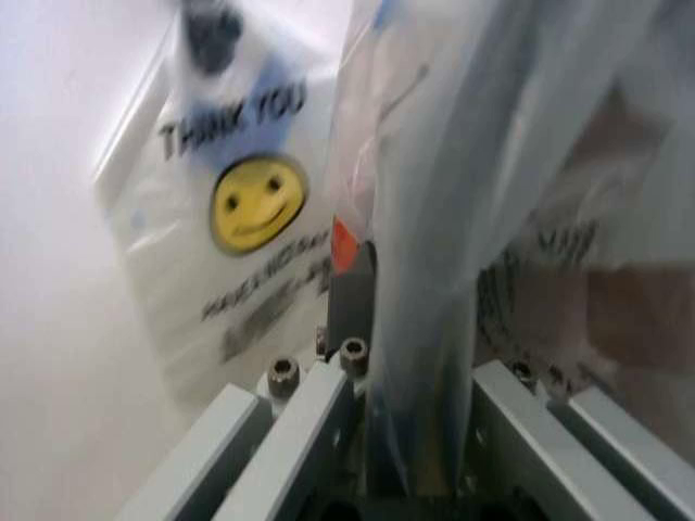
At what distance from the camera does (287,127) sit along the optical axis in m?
0.430

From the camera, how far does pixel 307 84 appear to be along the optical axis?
1.399ft

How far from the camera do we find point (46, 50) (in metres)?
0.307

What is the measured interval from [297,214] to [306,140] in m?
0.073

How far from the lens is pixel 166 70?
35.5 centimetres

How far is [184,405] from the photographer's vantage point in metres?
0.436

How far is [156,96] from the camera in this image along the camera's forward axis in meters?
0.354

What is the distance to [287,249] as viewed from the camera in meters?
0.474

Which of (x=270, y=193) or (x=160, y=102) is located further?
(x=270, y=193)

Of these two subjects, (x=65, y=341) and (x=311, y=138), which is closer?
(x=65, y=341)

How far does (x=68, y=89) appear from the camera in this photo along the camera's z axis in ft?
1.050

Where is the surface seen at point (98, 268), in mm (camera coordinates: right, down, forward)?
(-254, 3, 359)

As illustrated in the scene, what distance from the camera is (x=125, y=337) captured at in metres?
0.386

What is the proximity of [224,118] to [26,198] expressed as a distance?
191 mm

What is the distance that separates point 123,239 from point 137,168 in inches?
2.26

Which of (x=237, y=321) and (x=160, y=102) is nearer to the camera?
(x=160, y=102)

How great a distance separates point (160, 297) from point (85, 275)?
2.82 inches

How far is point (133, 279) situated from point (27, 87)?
15.5 centimetres

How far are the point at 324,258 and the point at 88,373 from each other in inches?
11.64

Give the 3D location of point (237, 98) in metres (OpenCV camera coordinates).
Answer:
(-0.126, -0.145, 0.407)

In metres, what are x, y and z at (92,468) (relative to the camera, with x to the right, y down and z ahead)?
(-0.282, 0.170, 0.390)
